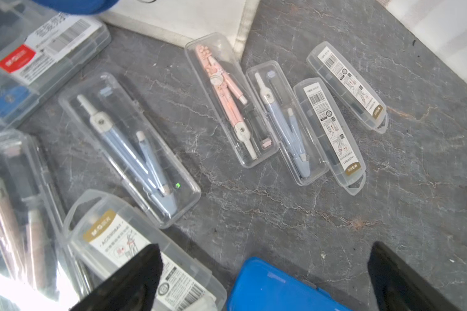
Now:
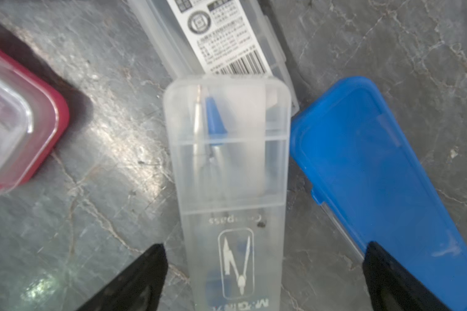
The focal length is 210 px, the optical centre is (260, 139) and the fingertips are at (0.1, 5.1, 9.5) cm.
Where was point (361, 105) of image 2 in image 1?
[259, 271]
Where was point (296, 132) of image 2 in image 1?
[230, 309]
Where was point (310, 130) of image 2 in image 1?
[238, 302]
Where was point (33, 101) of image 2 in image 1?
out of view
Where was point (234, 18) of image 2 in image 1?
[179, 276]
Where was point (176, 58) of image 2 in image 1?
out of view
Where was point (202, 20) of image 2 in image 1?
[164, 287]
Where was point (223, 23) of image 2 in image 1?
[175, 281]
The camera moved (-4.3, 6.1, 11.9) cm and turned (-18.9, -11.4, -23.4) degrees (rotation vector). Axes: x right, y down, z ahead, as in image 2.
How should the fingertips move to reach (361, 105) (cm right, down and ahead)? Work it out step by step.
Same point in image 1: (259, 271)
Lens distortion: small
Without the rotation = (259, 271) rotated by (18.9, 11.4, 23.4) degrees = (265, 188)
Shift in x = 265 - 361 = -96 px
Pixels from centre = 265 - 260 = 5 px
Depth = (focal length * move right - pixels from centre * move ahead) / shift = (210 * (-4.3) - 5 * 11.9) / (-96) = (-903 - 59.5) / (-96) = -962.5 / (-96) = 10.0 cm
Right of the camera = (x - centre x) * depth / focal length = (361 - 260) * 10.0 / 210 = 4.8 cm
Down from the camera = (y - centre y) * depth / focal length = (105 - 139) * 10.0 / 210 = -1.6 cm
Offset = (right, down, depth) - fingertips = (4.8, -1.6, 10.0) - (0.1, 5.1, 9.5) = (4.7, -6.7, 0.5) cm
Between the fingers? no
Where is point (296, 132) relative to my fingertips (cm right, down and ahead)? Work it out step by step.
Same point in image 1: (230, 309)
Lens distortion: small, but non-square pixels can throw off triangulation
Depth by eye ≈ 10.2 cm
Right of the camera = (x - centre x) * depth / focal length = (296 - 260) * 10.2 / 210 = 1.7 cm
Down from the camera = (y - centre y) * depth / focal length = (132 - 139) * 10.2 / 210 = -0.3 cm
Offset = (right, down, depth) - fingertips = (1.7, -0.3, 10.2) - (0.1, 5.1, 9.5) = (1.6, -5.4, 0.7) cm
Between the fingers? no
